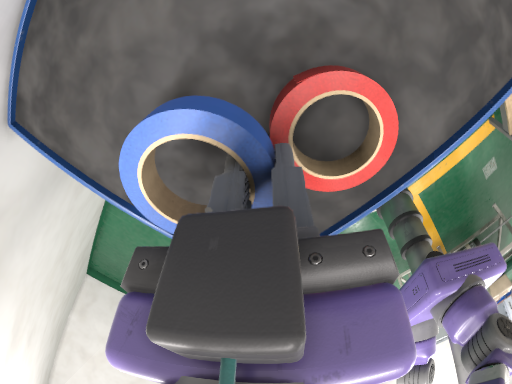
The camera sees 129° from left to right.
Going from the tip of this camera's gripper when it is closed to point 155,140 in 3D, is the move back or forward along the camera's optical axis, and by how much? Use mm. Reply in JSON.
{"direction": "back", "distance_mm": 33}

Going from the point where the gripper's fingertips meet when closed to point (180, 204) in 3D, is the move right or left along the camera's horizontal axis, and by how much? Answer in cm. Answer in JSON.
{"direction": "left", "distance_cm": 6.7}

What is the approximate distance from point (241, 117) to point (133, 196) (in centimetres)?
9.9

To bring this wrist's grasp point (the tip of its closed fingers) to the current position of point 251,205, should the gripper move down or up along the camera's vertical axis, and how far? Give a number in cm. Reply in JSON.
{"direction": "down", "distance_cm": 2.9}

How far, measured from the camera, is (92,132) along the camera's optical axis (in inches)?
7.82

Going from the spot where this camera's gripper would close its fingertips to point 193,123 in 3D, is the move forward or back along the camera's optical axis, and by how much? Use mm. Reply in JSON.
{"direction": "back", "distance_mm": 40}

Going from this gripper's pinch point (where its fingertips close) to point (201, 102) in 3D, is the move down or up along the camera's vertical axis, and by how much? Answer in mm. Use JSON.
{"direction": "up", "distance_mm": 31}

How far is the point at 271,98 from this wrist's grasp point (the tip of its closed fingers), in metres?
0.06

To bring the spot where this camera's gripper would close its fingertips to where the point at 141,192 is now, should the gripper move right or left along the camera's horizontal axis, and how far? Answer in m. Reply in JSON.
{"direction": "left", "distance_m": 0.087}

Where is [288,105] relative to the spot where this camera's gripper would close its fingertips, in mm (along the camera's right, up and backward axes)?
(20, 43, -1)

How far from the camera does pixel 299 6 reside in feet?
0.42

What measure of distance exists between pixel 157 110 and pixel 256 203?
8.8cm

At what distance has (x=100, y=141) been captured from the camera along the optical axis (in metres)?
0.21

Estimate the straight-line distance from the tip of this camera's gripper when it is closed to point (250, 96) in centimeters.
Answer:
6.4

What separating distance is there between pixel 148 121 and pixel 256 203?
8.7 cm

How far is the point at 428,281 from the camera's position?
1.197 feet

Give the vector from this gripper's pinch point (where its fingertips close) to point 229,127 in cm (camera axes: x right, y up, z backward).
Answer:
(-1.8, 1.4, 3.8)

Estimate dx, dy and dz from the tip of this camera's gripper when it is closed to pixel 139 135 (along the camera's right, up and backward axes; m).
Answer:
(-0.074, 0.014, 0.035)

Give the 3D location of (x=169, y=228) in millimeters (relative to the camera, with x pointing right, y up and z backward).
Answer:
(-71, -30, -176)

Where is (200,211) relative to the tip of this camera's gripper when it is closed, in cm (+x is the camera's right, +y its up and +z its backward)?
(-5.0, -3.6, -2.8)
